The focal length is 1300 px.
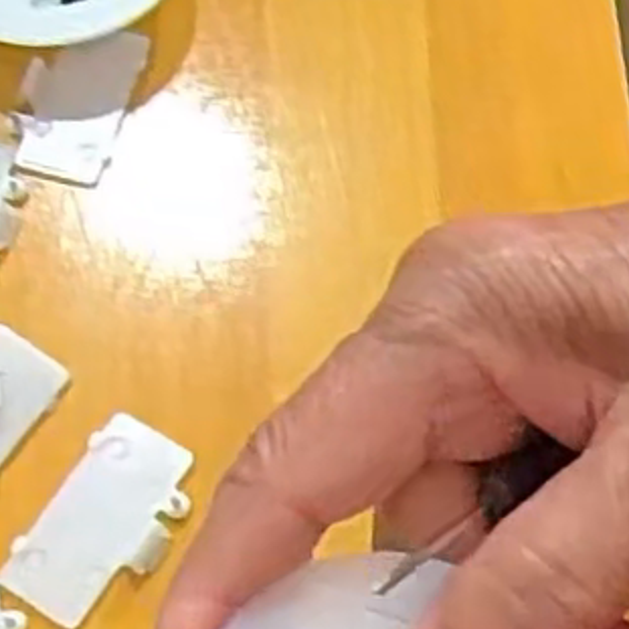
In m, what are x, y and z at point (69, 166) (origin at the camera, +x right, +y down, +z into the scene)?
(-0.064, -0.039, 0.346)

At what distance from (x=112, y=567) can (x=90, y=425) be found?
0.035m

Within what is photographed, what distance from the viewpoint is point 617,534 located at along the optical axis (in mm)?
184

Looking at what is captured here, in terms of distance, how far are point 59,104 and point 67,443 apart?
94mm

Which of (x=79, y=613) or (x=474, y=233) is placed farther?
(x=79, y=613)

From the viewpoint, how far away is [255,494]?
0.189 metres

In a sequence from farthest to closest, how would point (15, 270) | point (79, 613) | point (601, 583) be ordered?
1. point (15, 270)
2. point (79, 613)
3. point (601, 583)

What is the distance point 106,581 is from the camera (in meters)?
0.303

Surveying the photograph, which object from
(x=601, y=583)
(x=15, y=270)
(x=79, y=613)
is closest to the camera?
(x=601, y=583)

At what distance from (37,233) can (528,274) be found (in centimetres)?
18.1

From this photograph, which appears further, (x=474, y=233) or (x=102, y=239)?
(x=102, y=239)

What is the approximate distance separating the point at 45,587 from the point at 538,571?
15.0cm

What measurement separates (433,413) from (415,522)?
2.3 cm

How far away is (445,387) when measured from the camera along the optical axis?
0.190 meters

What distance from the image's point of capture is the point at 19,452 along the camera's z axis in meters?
0.315

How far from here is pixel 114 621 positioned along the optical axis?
0.301 meters

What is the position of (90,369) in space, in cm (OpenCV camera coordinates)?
(-5.5, 1.3, 32.4)

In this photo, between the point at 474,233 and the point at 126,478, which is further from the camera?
the point at 126,478

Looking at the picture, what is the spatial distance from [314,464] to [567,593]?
41 millimetres

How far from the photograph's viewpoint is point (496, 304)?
18.9cm

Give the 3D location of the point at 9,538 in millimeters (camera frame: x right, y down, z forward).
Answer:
(-70, 52, 307)

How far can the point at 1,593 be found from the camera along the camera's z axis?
302 mm

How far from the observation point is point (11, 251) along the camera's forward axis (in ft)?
1.099
